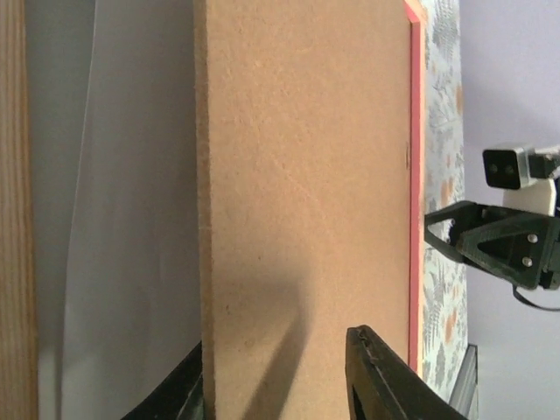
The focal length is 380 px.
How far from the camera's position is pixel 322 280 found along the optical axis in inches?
5.45

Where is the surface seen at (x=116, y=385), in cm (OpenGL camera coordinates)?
(-5.3, -5.7, -12.2)

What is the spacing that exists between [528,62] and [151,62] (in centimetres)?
63.0

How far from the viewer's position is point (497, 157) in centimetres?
36.5

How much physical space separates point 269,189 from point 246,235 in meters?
0.02

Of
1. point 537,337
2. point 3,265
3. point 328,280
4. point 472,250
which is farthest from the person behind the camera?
point 537,337

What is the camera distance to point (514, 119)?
592 mm

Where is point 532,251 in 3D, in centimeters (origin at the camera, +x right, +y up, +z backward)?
(21.5, -3.5, -31.8)

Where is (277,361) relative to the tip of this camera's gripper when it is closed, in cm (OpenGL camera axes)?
(-0.4, -0.8, -1.0)

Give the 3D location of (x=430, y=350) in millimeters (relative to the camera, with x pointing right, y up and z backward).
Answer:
(182, -170, -455)

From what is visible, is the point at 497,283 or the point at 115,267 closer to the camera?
the point at 115,267

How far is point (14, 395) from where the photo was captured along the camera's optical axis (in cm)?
9.3

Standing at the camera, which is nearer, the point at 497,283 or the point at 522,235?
the point at 522,235

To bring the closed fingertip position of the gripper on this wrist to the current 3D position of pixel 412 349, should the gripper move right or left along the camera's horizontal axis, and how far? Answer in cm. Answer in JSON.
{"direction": "right", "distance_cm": 11.8}

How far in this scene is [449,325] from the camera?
54.1cm

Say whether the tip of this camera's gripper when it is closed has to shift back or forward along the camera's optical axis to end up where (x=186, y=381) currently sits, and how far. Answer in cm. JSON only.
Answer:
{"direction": "back", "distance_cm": 3.1}

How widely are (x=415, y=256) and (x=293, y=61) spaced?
279 millimetres

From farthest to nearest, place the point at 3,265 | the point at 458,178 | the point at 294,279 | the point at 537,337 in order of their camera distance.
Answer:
the point at 537,337 > the point at 458,178 > the point at 294,279 > the point at 3,265

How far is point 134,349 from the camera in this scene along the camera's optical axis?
0.416ft

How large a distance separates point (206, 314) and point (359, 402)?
0.04 m

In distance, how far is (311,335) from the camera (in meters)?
0.13

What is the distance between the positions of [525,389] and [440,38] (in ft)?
2.15

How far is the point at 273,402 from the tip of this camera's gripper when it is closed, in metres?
0.02

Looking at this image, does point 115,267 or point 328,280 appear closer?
point 115,267

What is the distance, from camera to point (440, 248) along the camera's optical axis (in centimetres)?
38.6

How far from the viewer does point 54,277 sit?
106mm

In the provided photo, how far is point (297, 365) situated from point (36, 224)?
0.09 meters
